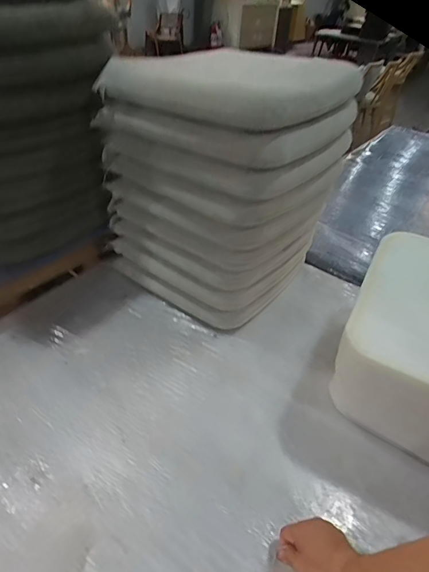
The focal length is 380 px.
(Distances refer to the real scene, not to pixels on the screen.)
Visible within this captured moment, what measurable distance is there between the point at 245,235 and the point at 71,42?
490mm

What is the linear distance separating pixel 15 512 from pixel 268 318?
0.647 m

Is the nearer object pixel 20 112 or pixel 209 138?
pixel 209 138

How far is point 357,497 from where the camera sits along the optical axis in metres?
0.682

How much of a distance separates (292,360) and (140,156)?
582mm

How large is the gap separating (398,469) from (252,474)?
0.903 ft

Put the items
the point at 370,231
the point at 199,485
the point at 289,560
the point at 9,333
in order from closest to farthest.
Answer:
the point at 289,560
the point at 199,485
the point at 9,333
the point at 370,231

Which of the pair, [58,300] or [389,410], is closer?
[389,410]

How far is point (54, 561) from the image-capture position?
22.41 inches

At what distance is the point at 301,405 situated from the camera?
0.804 metres

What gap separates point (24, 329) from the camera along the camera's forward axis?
3.093 feet

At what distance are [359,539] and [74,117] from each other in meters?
0.957

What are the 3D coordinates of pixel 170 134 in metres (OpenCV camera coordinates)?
(-0.086, -0.296, 0.746)

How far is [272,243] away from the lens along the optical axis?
94.0 cm

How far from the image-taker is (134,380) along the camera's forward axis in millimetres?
839

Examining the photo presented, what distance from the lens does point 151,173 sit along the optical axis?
84.4 centimetres

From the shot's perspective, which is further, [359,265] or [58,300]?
[359,265]

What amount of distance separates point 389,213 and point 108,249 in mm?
1106

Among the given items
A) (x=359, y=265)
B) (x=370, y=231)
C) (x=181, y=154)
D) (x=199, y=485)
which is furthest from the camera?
(x=370, y=231)

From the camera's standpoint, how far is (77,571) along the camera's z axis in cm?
57.0

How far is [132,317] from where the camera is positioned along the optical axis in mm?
980

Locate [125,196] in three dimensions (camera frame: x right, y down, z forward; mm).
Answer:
(-221, -221, 947)

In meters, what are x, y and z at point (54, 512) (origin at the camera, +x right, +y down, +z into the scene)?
(-0.261, 0.368, 0.622)
